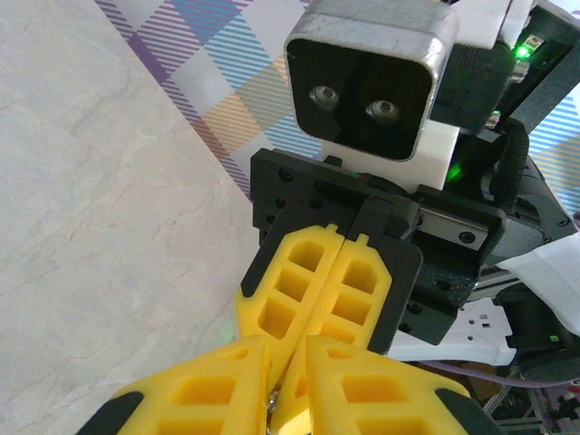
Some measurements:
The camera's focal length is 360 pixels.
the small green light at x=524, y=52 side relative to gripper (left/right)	Right.
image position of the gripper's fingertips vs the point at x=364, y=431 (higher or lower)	Higher.
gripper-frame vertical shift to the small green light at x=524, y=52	Up by 2.8 inches.
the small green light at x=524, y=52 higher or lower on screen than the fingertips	Higher.
